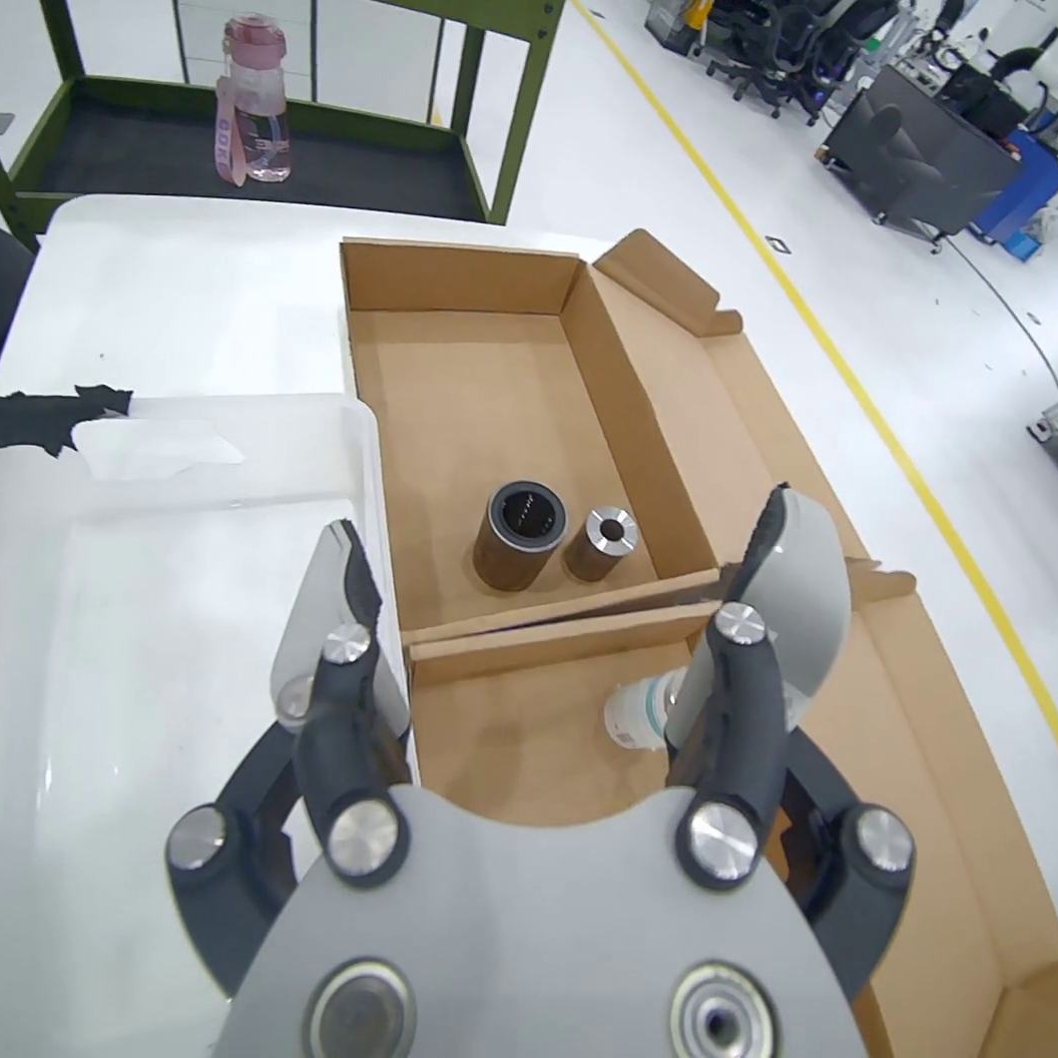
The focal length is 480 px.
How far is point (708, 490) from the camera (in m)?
0.372
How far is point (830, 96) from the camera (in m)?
3.230
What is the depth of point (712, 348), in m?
0.576
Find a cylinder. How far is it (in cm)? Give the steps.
Position in the image: (525, 519)
Edges: (485, 515), (548, 556)
Size in the image = √((548 - 485)² + (556 - 515)²) = 75 px
True size ≈ 4.5 cm
Distance = focal length · true size / size in the image = 480 · 4.5 / 75 = 28.8 cm
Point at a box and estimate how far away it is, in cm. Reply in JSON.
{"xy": [645, 391], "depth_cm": 38.3}
